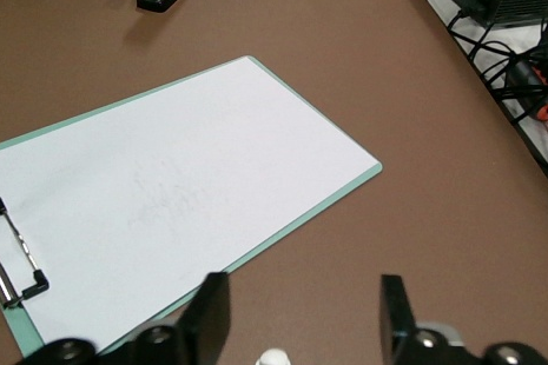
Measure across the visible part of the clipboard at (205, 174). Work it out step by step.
Real size: about 29.7 cm
Edges: (4, 266), (327, 119)
Apparent size = sqrt((327 - 4)^2 + (266 - 119)^2) = 355 px
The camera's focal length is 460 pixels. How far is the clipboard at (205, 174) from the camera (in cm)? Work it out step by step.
Depth = focal length * real size / apparent size = 460 * 29.7 / 355 = 38.5 cm
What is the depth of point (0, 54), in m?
0.477
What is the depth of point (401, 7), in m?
0.703
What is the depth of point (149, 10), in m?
0.585
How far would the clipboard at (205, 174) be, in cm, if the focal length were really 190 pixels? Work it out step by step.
Depth = focal length * real size / apparent size = 190 * 29.7 / 355 = 15.9 cm
